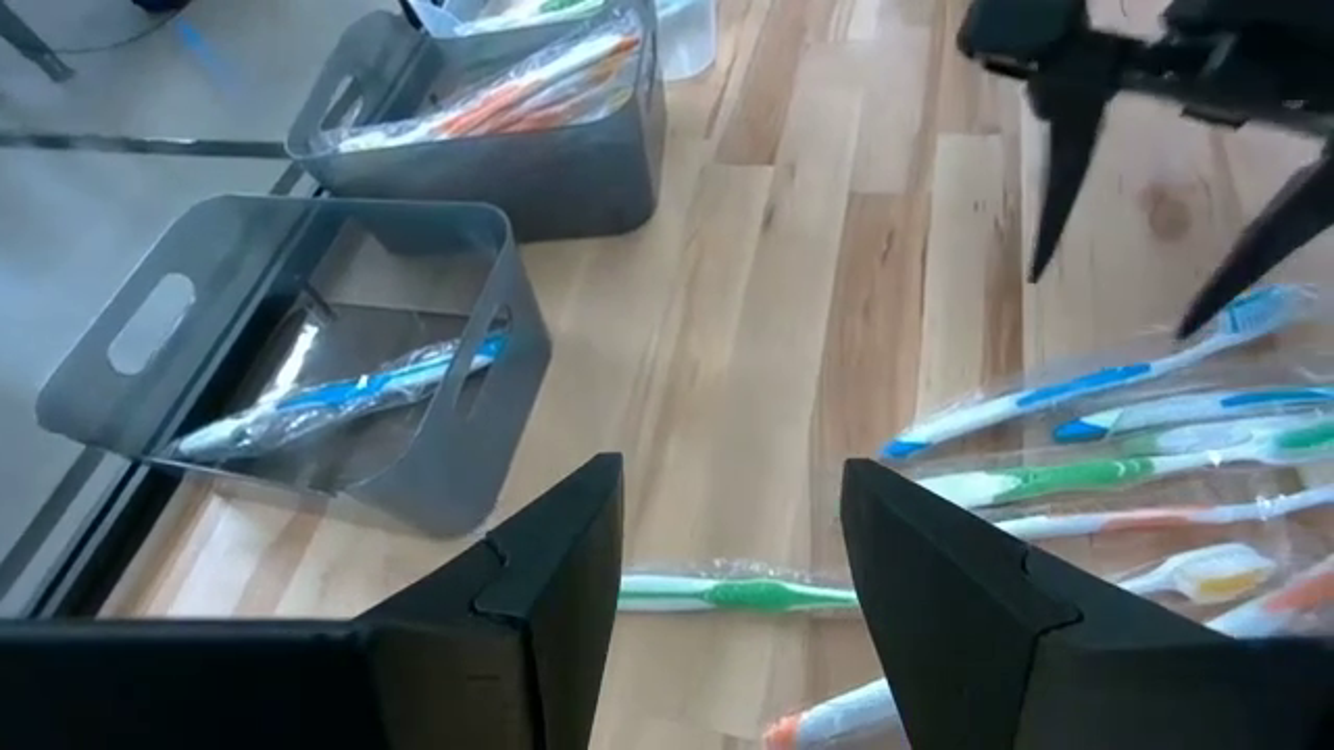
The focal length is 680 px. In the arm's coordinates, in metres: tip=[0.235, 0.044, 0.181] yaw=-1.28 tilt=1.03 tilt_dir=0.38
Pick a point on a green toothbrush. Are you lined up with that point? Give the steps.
Green toothbrush: pixel (1276, 440)
Where the gripper would land, going straight down: (779, 728)
Error right in the picture ~ 0.198 m
Error up in the picture ~ 0.087 m
Picture right, in the arm's axes = (cos(yaw), sin(yaw)) = (cos(-1.28), sin(-1.28)) = (0.287, -0.958)
Picture up, in the arm's axes = (-sin(yaw), cos(yaw)) = (0.958, 0.287)
Move = error right * picture right + error up * picture up = 0.198 * (0.287, -0.958) + 0.087 * (0.958, 0.287) = (0.140, -0.165) m
Target = tip + move = (0.235, 0.044) + (0.140, -0.165) = (0.375, -0.121) m
Length of the move = sqrt(0.140**2 + (-0.165)**2) = 0.216 m
Lined up (within 0.02 m)? 0.216 >= 0.02, so no
